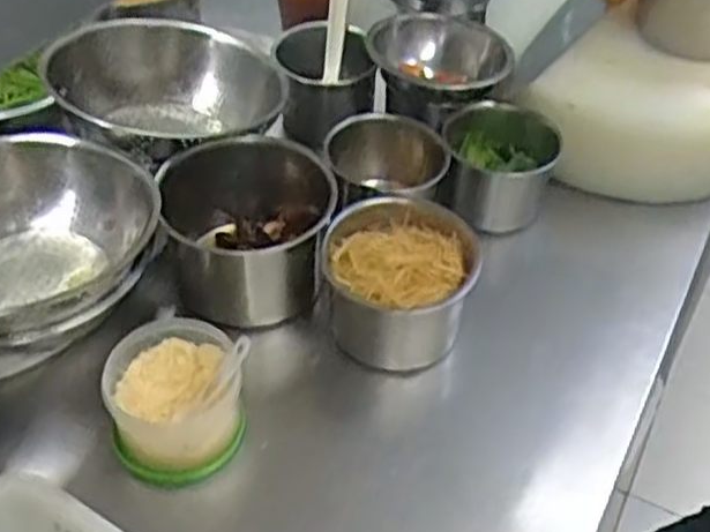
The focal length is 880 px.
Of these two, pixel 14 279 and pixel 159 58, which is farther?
pixel 159 58

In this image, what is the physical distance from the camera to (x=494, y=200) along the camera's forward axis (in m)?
0.825

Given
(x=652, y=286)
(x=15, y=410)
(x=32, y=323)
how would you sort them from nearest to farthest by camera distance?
(x=32, y=323) → (x=15, y=410) → (x=652, y=286)

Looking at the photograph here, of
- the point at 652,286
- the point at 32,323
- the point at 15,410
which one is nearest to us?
the point at 32,323

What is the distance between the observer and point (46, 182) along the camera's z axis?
0.749 m

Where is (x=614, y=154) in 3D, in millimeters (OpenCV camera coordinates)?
(262, -113, 869)

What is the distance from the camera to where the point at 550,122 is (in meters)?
0.821

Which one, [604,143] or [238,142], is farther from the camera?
[604,143]

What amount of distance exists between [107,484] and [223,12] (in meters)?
0.549

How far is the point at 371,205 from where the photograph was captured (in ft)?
2.430

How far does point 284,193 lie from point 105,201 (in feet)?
0.491

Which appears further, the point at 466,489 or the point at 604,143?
the point at 604,143

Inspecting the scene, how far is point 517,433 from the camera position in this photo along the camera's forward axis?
717 millimetres

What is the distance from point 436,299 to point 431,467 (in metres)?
0.133

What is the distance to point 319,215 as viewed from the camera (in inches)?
31.69

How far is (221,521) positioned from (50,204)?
1.011ft

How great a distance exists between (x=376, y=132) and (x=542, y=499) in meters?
0.359

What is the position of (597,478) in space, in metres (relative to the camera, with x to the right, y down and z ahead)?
(0.189, 0.166, 0.675)

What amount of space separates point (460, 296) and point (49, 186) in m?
0.357

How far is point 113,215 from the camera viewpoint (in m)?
0.756

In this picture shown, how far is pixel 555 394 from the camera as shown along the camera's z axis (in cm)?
73.6

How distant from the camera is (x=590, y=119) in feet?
2.720

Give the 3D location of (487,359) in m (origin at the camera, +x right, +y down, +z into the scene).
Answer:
(0.116, 0.082, 0.765)
